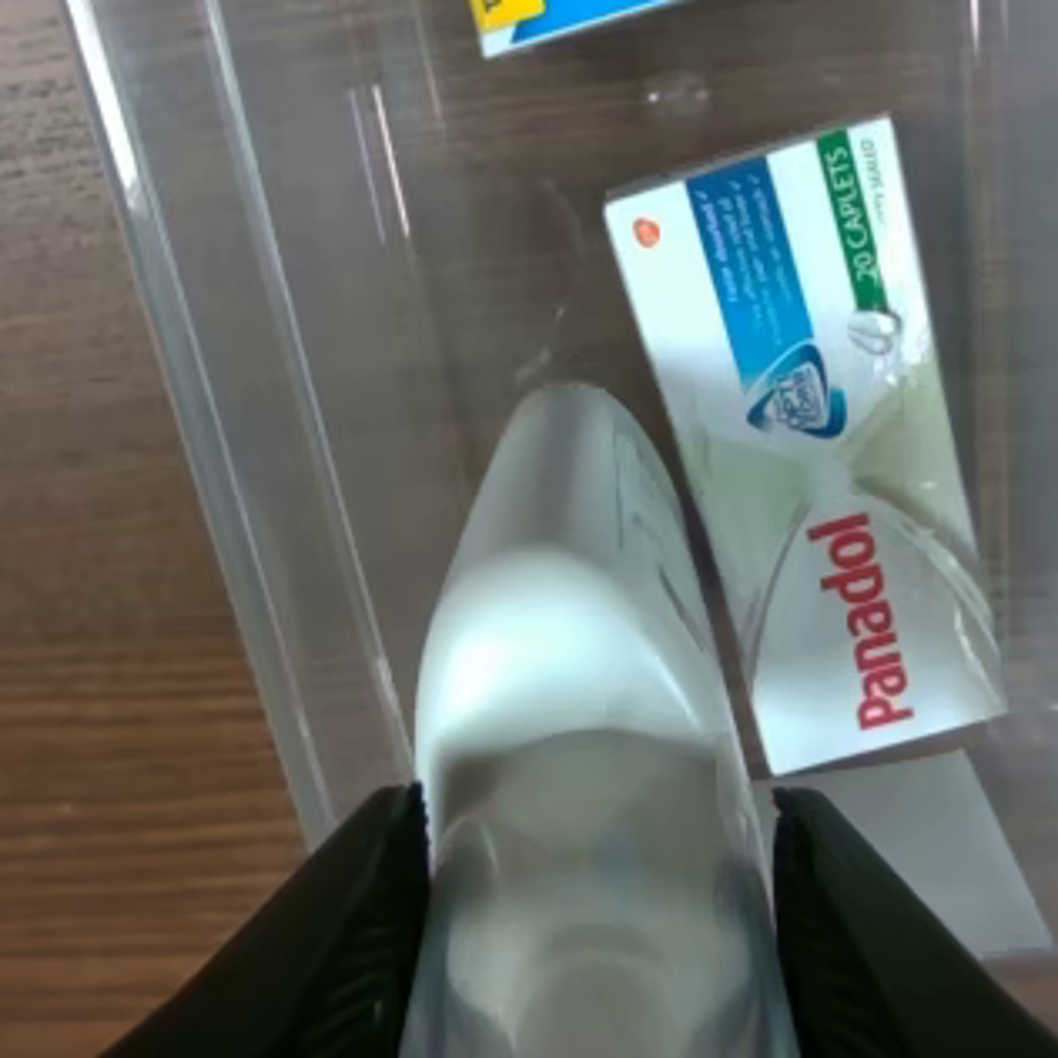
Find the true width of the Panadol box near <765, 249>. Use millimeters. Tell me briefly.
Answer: Looks like 48mm.
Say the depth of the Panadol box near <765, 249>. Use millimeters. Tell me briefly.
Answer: The Panadol box near <765, 249> sits about 188mm away.
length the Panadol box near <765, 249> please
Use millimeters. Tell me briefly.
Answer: Maybe 118mm.
